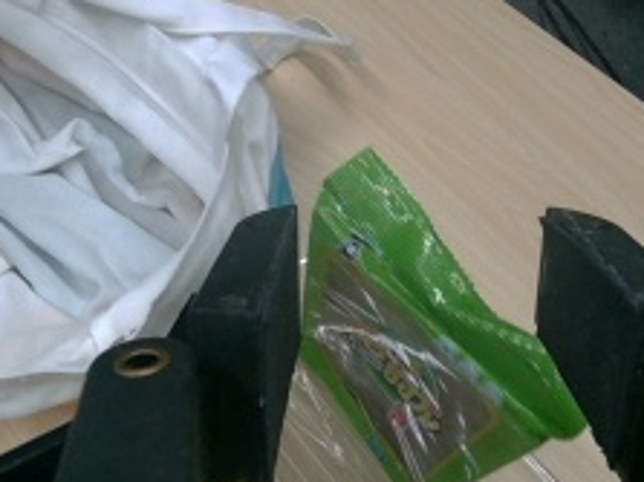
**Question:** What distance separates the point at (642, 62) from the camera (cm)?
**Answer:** Approximately 139.5 cm.

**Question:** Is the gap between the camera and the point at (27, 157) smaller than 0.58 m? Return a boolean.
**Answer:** True

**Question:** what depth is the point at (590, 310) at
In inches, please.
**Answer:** The depth is 3.2 in.

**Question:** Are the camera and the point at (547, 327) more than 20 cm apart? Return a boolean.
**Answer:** False

